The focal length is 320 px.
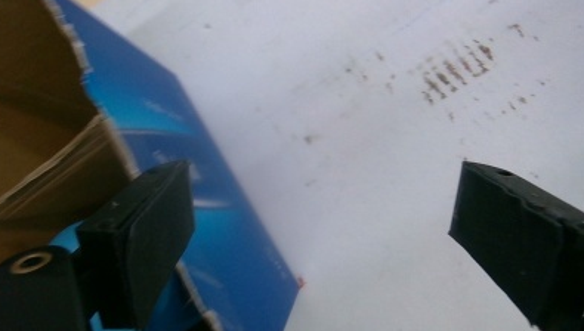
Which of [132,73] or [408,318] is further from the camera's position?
[408,318]

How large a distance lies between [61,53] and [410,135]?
0.935 feet

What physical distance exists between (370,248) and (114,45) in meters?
0.261

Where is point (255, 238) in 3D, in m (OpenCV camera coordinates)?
(-0.030, 0.060, 0.262)

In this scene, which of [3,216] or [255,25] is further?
[255,25]

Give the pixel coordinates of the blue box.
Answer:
(200,210)

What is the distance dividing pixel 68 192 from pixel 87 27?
0.328ft

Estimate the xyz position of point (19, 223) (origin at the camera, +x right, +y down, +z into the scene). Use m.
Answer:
(-0.158, 0.034, 0.185)

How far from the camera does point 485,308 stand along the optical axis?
282 mm

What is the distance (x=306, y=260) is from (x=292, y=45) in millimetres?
208

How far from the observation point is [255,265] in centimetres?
22.7

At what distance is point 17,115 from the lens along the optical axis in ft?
0.763

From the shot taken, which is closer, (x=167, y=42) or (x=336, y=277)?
(x=336, y=277)

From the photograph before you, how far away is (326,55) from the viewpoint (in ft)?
1.013

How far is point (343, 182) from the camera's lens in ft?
0.988

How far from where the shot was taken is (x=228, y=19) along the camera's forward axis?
1.056ft

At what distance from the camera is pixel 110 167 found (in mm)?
192

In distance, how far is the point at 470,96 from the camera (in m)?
0.291
